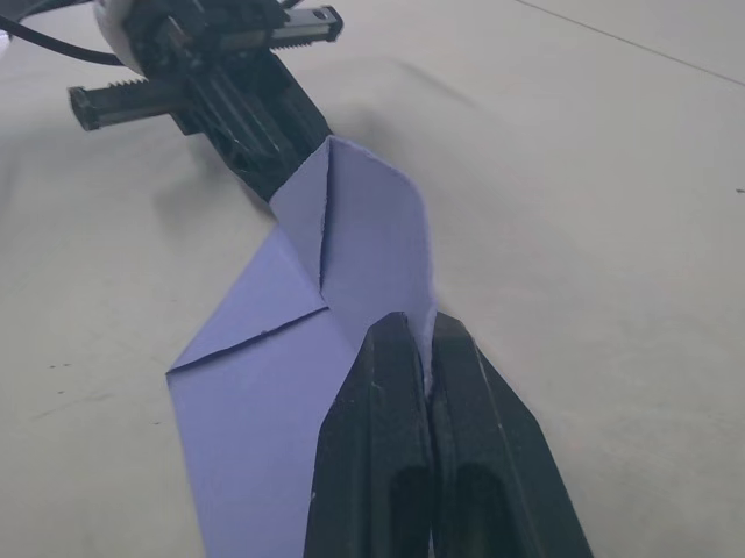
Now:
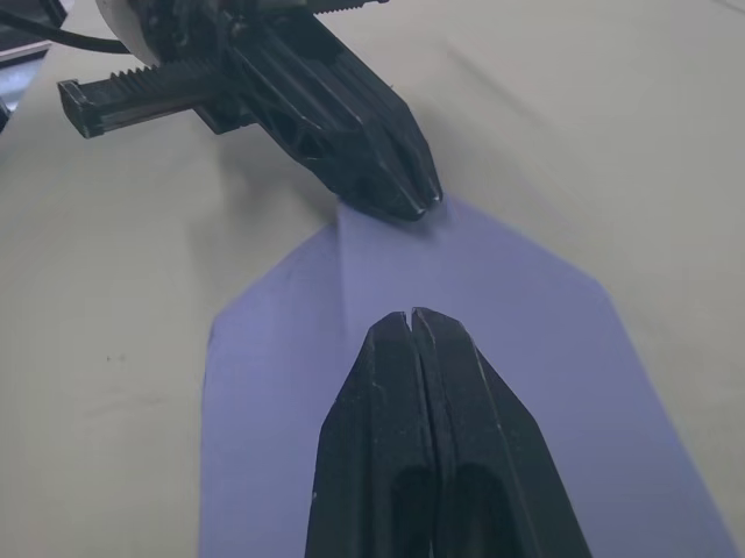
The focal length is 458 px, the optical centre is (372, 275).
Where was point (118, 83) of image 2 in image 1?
moved
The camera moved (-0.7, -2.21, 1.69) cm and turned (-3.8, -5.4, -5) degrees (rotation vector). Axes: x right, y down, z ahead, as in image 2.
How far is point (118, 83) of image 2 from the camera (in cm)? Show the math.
Same point in image 1: it moved, so can't triangulate
Estimated depth ≈ 12.2 cm
